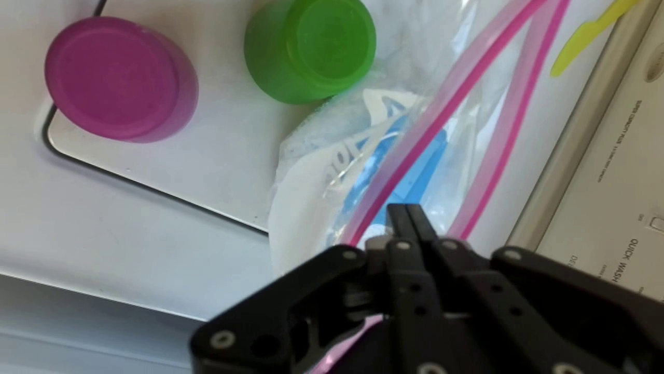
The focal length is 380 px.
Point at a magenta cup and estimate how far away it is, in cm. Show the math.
Position in the image: (121, 74)
Edges: (102, 136), (140, 25)
Apparent size = √((140 − 102)² + (136 − 25)²) = 117 px
Actual size ≈ 5.6 cm
Distance = focal length × actual size / apparent size = 380 × 5.6 / 117 = 18.2 cm
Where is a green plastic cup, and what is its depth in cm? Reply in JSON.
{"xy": [309, 37], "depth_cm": 20.6}
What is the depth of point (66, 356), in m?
0.29
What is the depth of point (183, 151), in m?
0.28
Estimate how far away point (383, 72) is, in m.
0.32
